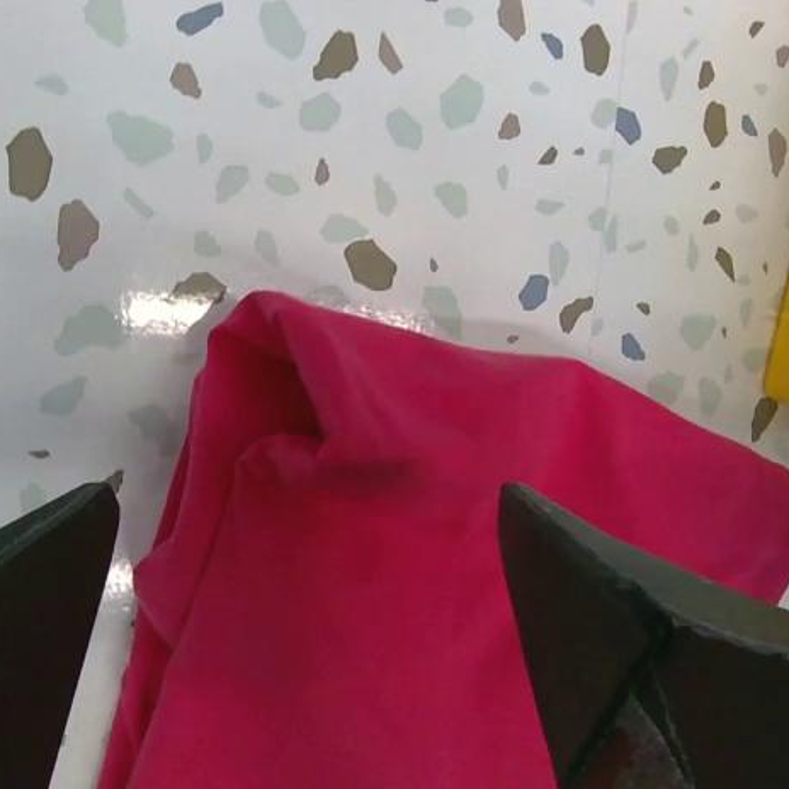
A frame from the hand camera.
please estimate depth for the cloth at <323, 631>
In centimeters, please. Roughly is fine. 21 cm
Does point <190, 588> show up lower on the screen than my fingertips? yes
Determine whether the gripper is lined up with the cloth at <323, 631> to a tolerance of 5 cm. no
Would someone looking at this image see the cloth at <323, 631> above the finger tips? no
